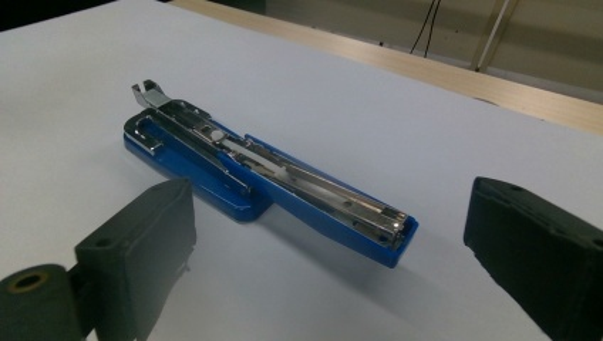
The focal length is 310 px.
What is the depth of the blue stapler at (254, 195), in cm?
18.2
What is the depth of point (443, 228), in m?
0.180
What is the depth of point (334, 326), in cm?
14.2
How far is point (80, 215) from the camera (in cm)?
18.7
